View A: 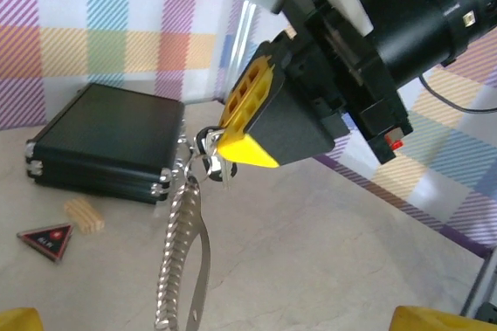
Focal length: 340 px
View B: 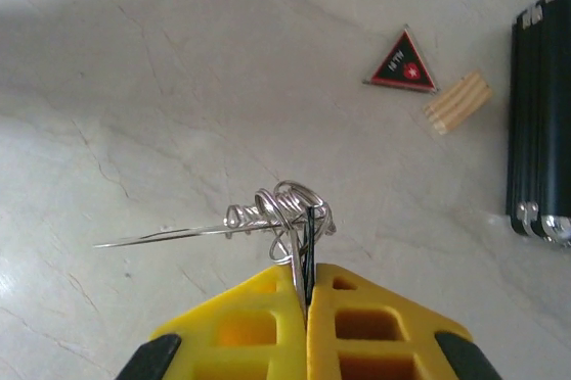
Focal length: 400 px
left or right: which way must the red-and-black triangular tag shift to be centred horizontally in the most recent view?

left

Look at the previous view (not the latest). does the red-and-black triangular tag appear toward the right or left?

left

